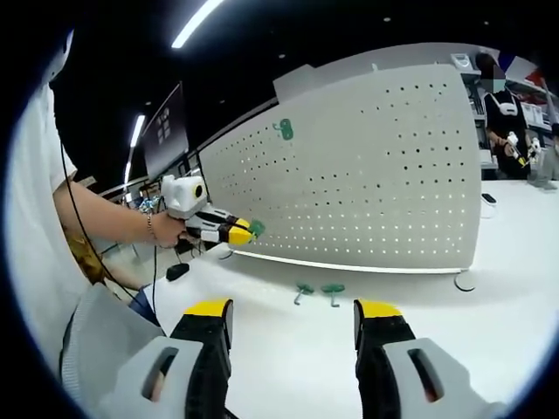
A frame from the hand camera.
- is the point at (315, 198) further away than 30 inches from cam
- no
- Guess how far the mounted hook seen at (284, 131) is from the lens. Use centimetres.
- 34.9 centimetres
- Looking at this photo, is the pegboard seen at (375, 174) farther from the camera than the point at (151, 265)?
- no
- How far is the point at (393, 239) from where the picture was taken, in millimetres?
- 302 millimetres
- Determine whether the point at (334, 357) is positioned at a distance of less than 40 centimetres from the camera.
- yes
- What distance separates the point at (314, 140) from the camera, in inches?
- 12.7 inches
